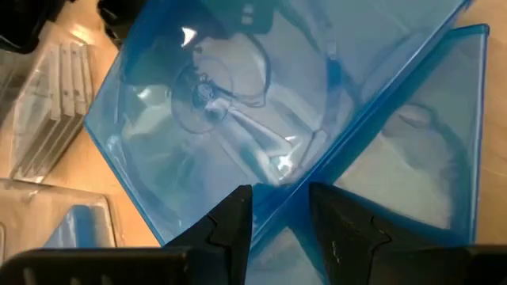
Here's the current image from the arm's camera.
Work out how the tool tip must move in its own frame to touch the blue case near 417,135. [metres] Reply in plain English.
Travel 0.056 meters right, 0.024 meters up and 0.002 meters forward.
